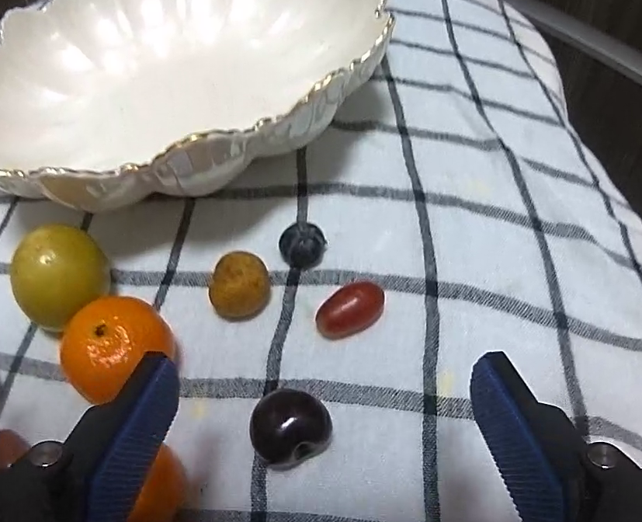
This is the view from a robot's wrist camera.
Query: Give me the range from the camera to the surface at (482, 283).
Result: 20.6 cm
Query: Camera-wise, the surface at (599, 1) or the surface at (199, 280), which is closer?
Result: the surface at (199, 280)
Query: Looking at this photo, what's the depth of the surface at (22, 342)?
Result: 19.7 cm
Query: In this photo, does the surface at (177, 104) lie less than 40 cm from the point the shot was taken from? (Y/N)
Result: Y
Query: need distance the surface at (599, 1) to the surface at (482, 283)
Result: 43.3 cm
